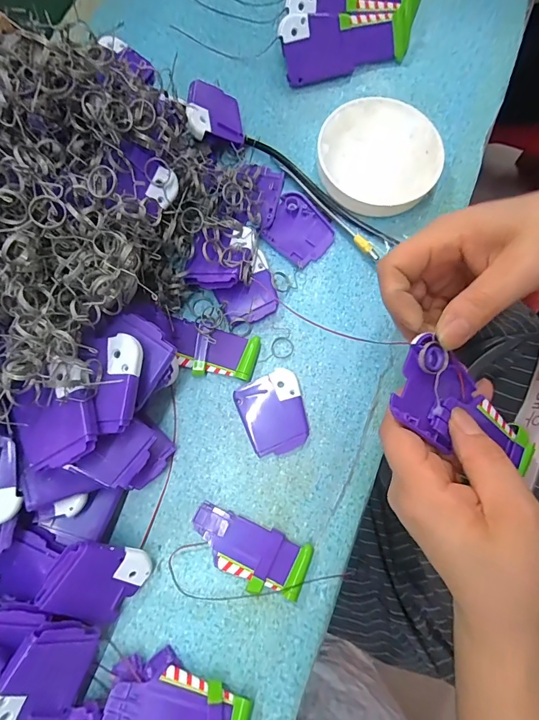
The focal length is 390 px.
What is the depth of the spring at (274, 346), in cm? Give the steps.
Endpoints: (274, 325), (274, 359)
Real size ~ 2.9 cm
Size in the image = 359 - 325 = 34 px
Depth = focal length * real size / size in the image = 390 * 2.9 / 34 = 33.3 cm
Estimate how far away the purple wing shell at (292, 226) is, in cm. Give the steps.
Endpoints: (278, 203), (328, 249)
Real size ~ 6.1 cm
Size in the image = sqrt((328 - 278)**2 + (249 - 203)**2) = 68 px
Depth = focal length * real size / size in the image = 390 * 6.1 / 68 = 35.0 cm
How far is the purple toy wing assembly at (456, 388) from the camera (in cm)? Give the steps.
Endpoints: (405, 362), (523, 476)
Real size ~ 9.8 cm
Size in the image = sqrt((523 - 405)**2 + (476 - 362)**2) = 164 px
Depth = focal length * real size / size in the image = 390 * 9.8 / 164 = 23.3 cm
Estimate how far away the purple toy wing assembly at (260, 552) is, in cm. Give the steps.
Endpoints: (192, 524), (308, 569)
Real size ~ 9.1 cm
Size in the image = sqrt((308 - 192)**2 + (569 - 524)**2) = 124 px
Depth = focal length * real size / size in the image = 390 * 9.1 / 124 = 28.6 cm
